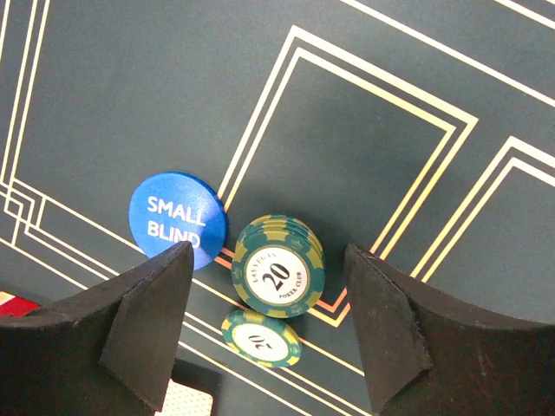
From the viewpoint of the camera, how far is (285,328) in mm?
159

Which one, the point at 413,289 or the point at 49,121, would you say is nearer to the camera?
the point at 413,289

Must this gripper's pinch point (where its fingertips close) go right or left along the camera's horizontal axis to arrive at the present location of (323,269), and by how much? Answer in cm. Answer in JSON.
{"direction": "right", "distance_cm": 2.2}

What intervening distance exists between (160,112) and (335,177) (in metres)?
0.081

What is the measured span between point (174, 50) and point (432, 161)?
11.4 centimetres

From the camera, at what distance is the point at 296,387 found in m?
0.177

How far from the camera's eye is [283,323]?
0.159 meters

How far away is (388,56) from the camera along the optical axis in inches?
4.98

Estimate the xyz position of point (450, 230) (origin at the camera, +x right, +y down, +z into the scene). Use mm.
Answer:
(72, 10, 139)

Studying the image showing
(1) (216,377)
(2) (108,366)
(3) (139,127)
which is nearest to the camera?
(2) (108,366)

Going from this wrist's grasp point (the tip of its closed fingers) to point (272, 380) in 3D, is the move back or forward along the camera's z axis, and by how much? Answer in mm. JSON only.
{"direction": "forward", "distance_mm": 29}

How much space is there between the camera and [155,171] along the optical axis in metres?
0.159

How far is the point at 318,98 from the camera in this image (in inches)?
5.33

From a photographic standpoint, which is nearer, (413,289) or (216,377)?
(413,289)

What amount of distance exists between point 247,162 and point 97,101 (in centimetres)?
7.5

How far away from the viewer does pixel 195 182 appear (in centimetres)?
15.3

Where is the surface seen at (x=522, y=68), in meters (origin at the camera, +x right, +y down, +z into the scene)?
(0.087, -0.049, 0.119)

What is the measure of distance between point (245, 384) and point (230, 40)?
0.554ft

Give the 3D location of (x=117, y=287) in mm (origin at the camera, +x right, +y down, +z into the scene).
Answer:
(-42, 22, 91)

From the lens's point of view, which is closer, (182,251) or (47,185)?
(182,251)

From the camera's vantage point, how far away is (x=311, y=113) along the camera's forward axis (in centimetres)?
13.8

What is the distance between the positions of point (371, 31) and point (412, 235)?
82 millimetres

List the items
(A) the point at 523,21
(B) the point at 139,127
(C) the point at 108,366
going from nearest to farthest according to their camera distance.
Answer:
(C) the point at 108,366 → (A) the point at 523,21 → (B) the point at 139,127

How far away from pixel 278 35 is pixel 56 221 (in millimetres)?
146

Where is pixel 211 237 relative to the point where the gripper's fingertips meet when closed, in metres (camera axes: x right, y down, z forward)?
(-0.027, -0.004, 0.009)

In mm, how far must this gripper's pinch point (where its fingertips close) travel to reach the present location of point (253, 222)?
14

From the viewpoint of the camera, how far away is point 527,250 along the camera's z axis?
135 mm
